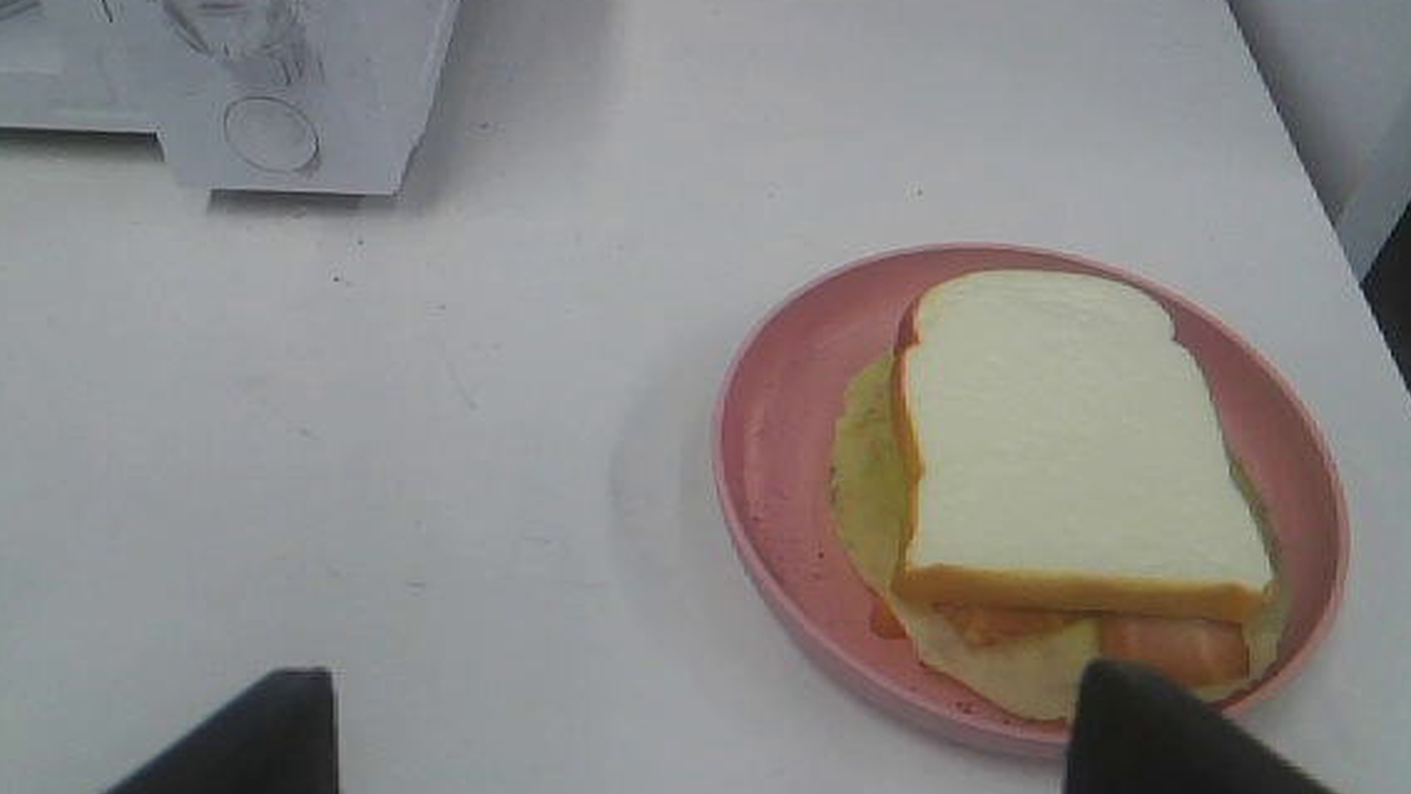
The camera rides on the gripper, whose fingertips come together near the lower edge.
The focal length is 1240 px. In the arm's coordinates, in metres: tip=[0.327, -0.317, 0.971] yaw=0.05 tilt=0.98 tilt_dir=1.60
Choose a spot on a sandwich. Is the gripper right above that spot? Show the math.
Sandwich: pixel (1056, 434)
Going straight down, the gripper lands: below the image
Gap right in the image ≈ 0.123 m
Gap up in the image ≈ 0.181 m
Image right, in the arm's axes = (cos(yaw), sin(yaw)) = (cos(0.05), sin(0.05)) = (0.999, 0.050)
Image up, in the arm's axes = (-sin(yaw), cos(yaw)) = (-0.050, 0.999)
Move = gap right × image right + gap up × image up = 0.123 × (0.999, 0.050) + 0.181 × (-0.050, 0.999) = (0.114, 0.187) m
New position = tip + move = (0.327, -0.317) + (0.114, 0.187) = (0.441, -0.130) m
Distance to move = √(0.114² + 0.187²) = 0.219 m
Lined up (within 0.02 m)? 0.219 ≥ 0.02, so no
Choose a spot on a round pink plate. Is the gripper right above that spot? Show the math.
Round pink plate: pixel (772, 419)
Going straight down, the gripper lands: below the image
Gap right in the image ≈ 0.039 m
Gap up in the image ≈ 0.216 m
Image right, in the arm's axes = (cos(yaw), sin(yaw)) = (cos(0.05), sin(0.05)) = (0.999, 0.050)
Image up, in the arm's axes = (-sin(yaw), cos(yaw)) = (-0.050, 0.999)
Move = gap right × image right + gap up × image up = 0.039 × (0.999, 0.050) + 0.216 × (-0.050, 0.999) = (0.028, 0.218) m
New position = tip + move = (0.327, -0.317) + (0.028, 0.218) = (0.355, -0.099) m
Distance to move = √(0.028² + 0.218²) = 0.220 m
Lined up (within 0.02 m)? 0.220 ≥ 0.02, so no
